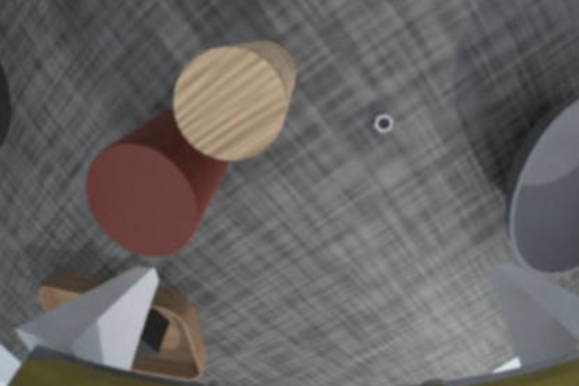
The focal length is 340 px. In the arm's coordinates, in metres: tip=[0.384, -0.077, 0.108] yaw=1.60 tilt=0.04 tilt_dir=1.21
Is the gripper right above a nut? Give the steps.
Nut: at (382, 128)
Going straight down, the gripper lands at: (316, 154)
Offset right in the image: about 0.036 m
Offset up in the image: about 0.016 m
Image right, in the arm's axes = (cos(yaw), sin(yaw)) = (cos(1.60), sin(1.60)) = (-0.029, 1.000)
Image up, in the arm's axes = (-sin(yaw), cos(yaw)) = (-1.000, -0.029)
Move = offset right * image right + offset up * image up = 0.036 * (-0.029, 1.000) + 0.016 * (-1.000, -0.029) = (-0.017, 0.036) m
Goal = tip + move = (0.384, -0.077) + (-0.017, 0.036) = (0.367, -0.041) m
Distance to move = sqrt((-0.017)^2 + 0.036^2) = 0.040 m
Lined up (within 0.02 m)? 0.040 >= 0.02, so no
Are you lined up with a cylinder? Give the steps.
Cylinder: at (235, 99)
Going straight down, the gripper lands at: (316, 154)
Offset right in the image: about -0.027 m
Offset up in the image: about 0.048 m
Image right, in the arm's axes = (cos(yaw), sin(yaw)) = (cos(1.60), sin(1.60)) = (-0.029, 1.000)
Image up, in the arm's axes = (-sin(yaw), cos(yaw)) = (-1.000, -0.029)
Move = offset right * image right + offset up * image up = -0.027 * (-0.029, 1.000) + 0.048 * (-1.000, -0.029) = (-0.047, -0.028) m
Goal = tip + move = (0.384, -0.077) + (-0.047, -0.028) = (0.337, -0.105) m
Distance to move = sqrt((-0.047)^2 + (-0.028)^2) = 0.055 m
Lined up (within 0.02 m)? 0.055 >= 0.02, so no
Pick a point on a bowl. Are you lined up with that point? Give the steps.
Bowl: at (576, 181)
Going straight down, the gripper lands at: (316, 154)
Offset right in the image: about 0.192 m
Offset up in the image: about -0.021 m
Image right, in the arm's axes = (cos(yaw), sin(yaw)) = (cos(1.60), sin(1.60)) = (-0.029, 1.000)
Image up, in the arm's axes = (-sin(yaw), cos(yaw)) = (-1.000, -0.029)
Move = offset right * image right + offset up * image up = 0.192 * (-0.029, 1.000) + (-0.021) * (-1.000, -0.029) = (0.015, 0.193) m
Goal = tip + move = (0.384, -0.077) + (0.015, 0.193) = (0.399, 0.116) m
Distance to move = sqrt(0.015^2 + 0.193^2) = 0.194 m
Lined up (within 0.02 m)? 0.194 >= 0.02, so no
